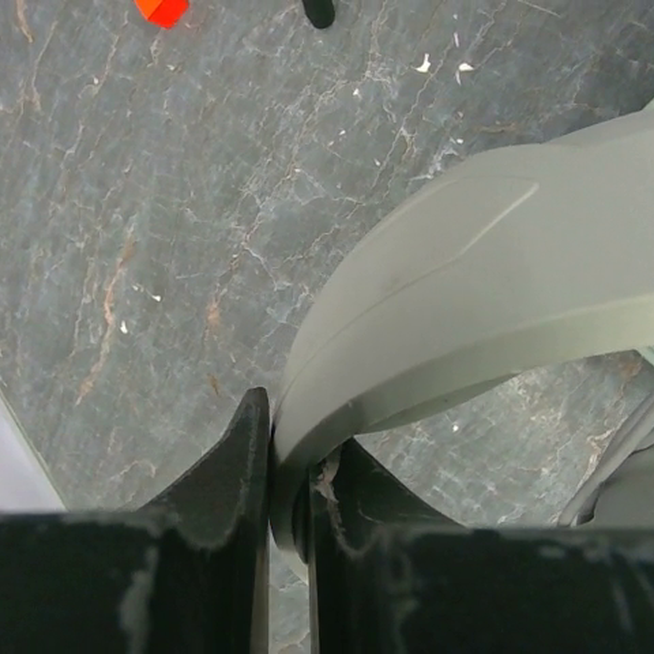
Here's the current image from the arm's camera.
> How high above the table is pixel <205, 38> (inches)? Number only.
0.0
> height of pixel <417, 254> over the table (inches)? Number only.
11.4
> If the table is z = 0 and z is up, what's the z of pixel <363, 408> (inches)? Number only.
11.6
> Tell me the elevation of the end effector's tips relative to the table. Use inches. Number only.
9.7
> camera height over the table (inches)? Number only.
14.7
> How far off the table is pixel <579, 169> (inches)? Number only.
11.3
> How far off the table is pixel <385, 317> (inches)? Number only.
11.5
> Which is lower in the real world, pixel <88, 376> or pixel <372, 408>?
pixel <88, 376>
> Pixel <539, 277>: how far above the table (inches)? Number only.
11.7
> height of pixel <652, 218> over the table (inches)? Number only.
11.5
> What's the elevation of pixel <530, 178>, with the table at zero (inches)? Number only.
11.3
